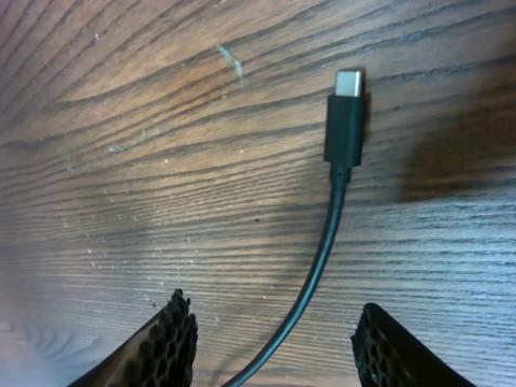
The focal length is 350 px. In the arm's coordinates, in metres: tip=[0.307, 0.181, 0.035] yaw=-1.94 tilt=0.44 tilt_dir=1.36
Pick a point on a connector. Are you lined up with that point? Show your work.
Connector: pixel (347, 122)
Going straight down, the gripper lands at: (324, 249)
Error right in the image ≈ 0.003 m
Error up in the image ≈ 0.046 m
Image right, in the arm's axes = (cos(yaw), sin(yaw)) = (cos(-1.94), sin(-1.94)) = (-0.361, -0.933)
Image up, in the arm's axes = (-sin(yaw), cos(yaw)) = (0.933, -0.361)
Move = error right × image right + error up × image up = 0.003 × (-0.361, -0.933) + 0.046 × (0.933, -0.361) = (0.042, -0.019) m
Target = tip + move = (0.307, 0.181) + (0.042, -0.019) = (0.349, 0.162) m
Length of the move = √(0.042² + (-0.019)²) = 0.046 m
Lined up (within 0.02 m)? 0.046 ≥ 0.02, so no
